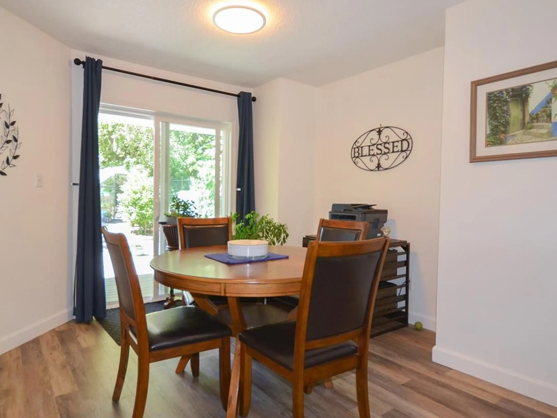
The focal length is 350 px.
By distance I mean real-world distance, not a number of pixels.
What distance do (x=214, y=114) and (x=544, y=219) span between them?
3.16m

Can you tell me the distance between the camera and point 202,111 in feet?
12.9

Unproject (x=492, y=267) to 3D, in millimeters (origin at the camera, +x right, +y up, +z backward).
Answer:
(1323, -365, -2325)

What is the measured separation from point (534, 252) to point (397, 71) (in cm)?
203

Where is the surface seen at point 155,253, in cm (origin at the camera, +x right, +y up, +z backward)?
(-135, -49, -376)

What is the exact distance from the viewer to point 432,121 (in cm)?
320

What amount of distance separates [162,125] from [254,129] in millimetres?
1088

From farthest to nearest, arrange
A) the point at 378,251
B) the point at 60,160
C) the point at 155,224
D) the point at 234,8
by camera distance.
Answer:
1. the point at 155,224
2. the point at 60,160
3. the point at 234,8
4. the point at 378,251

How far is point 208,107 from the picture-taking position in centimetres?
398

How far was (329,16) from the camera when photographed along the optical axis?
254cm

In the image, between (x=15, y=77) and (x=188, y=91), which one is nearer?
(x=15, y=77)

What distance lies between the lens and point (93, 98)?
119 inches

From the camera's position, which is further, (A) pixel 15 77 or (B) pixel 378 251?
(A) pixel 15 77

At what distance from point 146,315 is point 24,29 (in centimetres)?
237

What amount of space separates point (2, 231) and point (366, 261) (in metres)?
2.49

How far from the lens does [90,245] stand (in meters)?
2.99

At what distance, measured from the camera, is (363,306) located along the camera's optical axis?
5.14 feet

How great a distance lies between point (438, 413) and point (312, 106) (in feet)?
10.7

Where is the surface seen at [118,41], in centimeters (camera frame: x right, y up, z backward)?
(-136, 142, -289)

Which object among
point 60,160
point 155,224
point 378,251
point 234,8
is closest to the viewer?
point 378,251

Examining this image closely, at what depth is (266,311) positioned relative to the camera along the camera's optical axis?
2.18 m

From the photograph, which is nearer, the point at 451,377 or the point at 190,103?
the point at 451,377

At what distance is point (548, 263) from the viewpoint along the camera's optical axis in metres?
2.12
